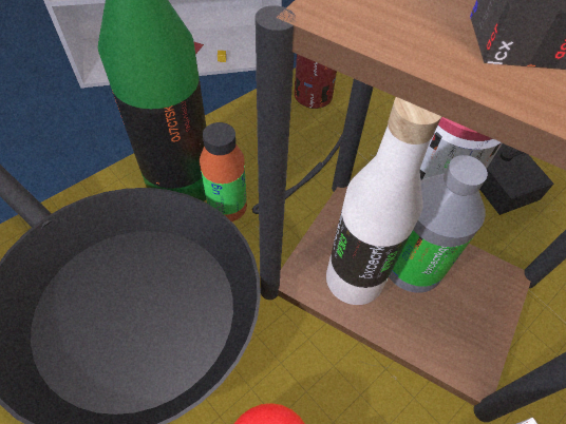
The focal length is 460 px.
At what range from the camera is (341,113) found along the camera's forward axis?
2.040 feet

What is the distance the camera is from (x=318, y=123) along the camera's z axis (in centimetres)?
60.9

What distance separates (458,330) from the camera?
0.43m

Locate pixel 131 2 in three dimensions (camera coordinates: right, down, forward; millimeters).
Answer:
(-108, -150, 343)

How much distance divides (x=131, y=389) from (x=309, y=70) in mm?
406

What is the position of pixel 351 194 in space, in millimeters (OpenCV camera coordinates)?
(52, -13, 344)

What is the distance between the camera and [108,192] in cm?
47.8

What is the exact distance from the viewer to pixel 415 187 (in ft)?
1.05

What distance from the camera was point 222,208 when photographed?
1.620ft

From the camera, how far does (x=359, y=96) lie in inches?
16.54

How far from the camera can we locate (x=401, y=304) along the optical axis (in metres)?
0.45

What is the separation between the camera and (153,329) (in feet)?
1.44

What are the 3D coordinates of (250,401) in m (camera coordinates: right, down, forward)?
(-0.028, 0.170, 0.408)
